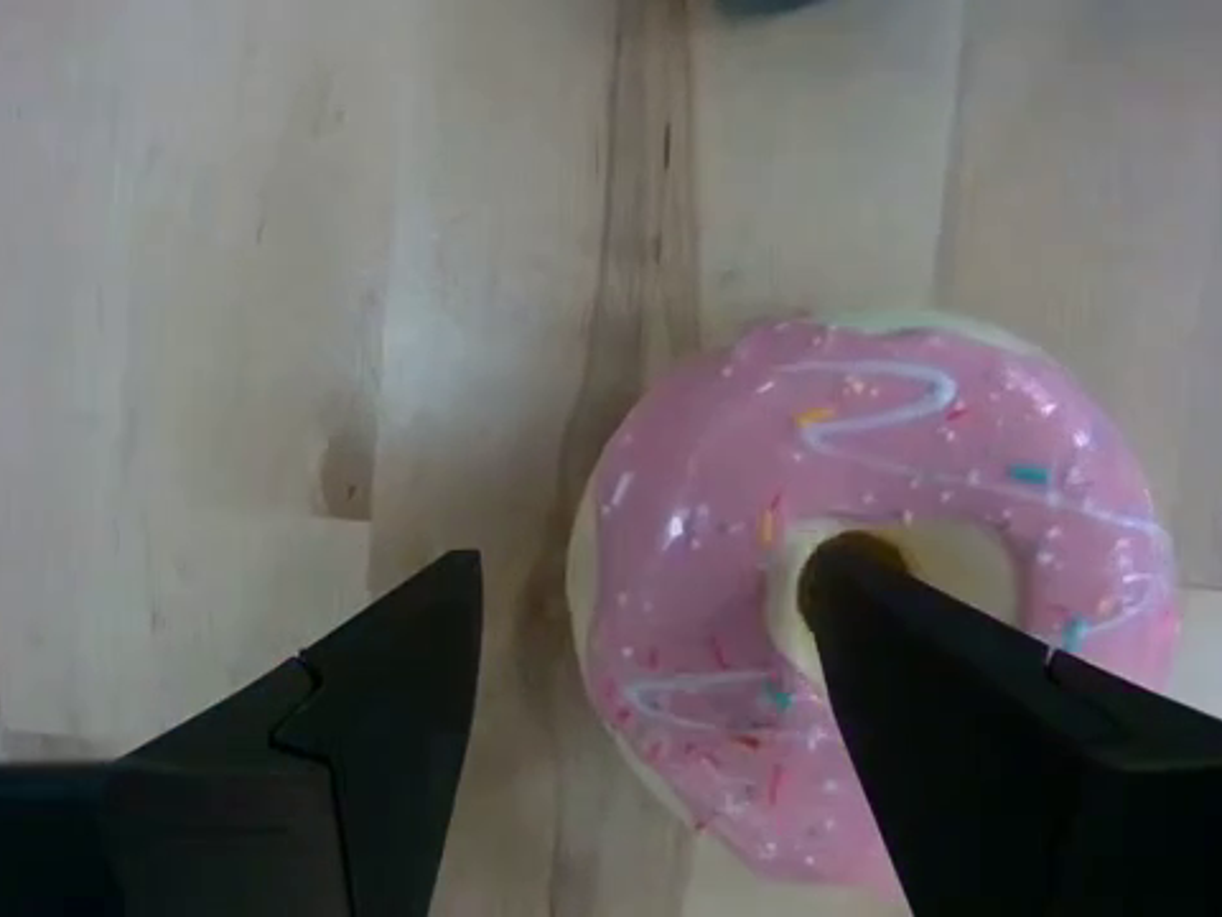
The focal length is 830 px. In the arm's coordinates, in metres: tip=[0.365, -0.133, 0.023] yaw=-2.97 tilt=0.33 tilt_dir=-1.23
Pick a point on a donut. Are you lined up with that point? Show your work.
Donut: pixel (894, 429)
Where the gripper would land: (669, 591)
Gap right in the image ≈ 0.029 m
Gap up in the image ≈ 0.021 m
Image right, in the arm's axes = (cos(yaw), sin(yaw)) = (cos(-2.97), sin(-2.97)) = (-0.985, -0.171)
Image up, in the arm's axes = (-sin(yaw), cos(yaw)) = (0.171, -0.985)
Move = gap right × image right + gap up × image up = 0.029 × (-0.985, -0.171) + 0.021 × (0.171, -0.985) = (-0.025, -0.026) m
Target = tip + move = (0.365, -0.133) + (-0.025, -0.026) = (0.340, -0.159) m
Length of the move = √((-0.025)² + (-0.026)²) = 0.036 m
Lined up (within 0.02 m)? 0.036 ≥ 0.02, so no
